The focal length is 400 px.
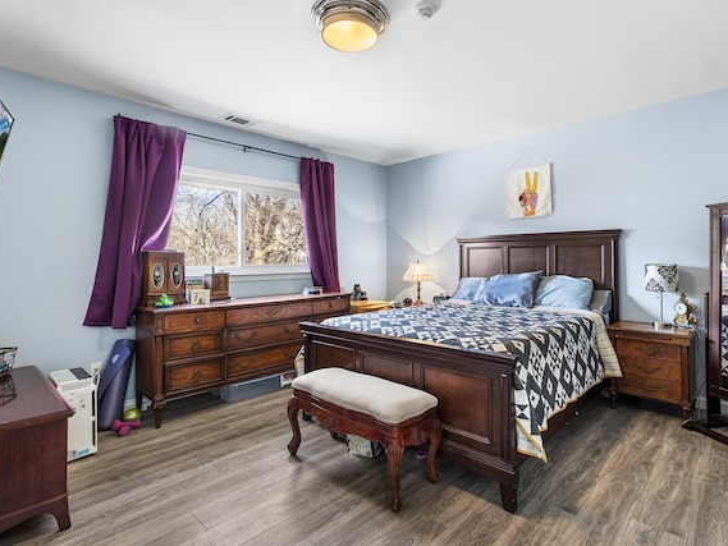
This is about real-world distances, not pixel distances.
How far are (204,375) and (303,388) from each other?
125 centimetres

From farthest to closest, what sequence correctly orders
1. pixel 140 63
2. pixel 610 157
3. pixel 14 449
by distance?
pixel 610 157
pixel 140 63
pixel 14 449

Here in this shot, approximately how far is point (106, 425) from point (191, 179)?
2115 millimetres

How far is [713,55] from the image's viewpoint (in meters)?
2.44

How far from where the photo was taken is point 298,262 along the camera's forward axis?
179 inches

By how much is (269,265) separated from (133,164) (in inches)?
61.1

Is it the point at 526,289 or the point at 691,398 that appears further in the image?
the point at 526,289

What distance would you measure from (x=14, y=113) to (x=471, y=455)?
3.68 meters

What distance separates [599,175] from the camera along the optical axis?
3589 mm

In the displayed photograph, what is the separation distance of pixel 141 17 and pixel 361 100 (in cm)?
158

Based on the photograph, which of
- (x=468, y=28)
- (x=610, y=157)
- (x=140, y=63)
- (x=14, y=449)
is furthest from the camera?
(x=610, y=157)

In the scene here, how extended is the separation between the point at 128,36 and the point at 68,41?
40cm

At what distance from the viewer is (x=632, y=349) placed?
3.04 m

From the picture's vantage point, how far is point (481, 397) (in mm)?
2044

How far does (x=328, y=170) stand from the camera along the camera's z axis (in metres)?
4.61

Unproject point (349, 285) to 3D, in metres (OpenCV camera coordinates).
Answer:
(-0.17, 0.16, 5.03)

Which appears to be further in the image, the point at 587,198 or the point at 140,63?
the point at 587,198

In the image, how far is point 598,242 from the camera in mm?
3535

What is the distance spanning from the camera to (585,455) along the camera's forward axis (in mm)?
2397

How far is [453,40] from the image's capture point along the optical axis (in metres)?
2.32

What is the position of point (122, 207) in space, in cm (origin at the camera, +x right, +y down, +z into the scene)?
(-188, -51, 319)

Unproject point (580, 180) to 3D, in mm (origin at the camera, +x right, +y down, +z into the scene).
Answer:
(2080, -883, 3716)

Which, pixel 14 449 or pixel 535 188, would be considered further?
pixel 535 188
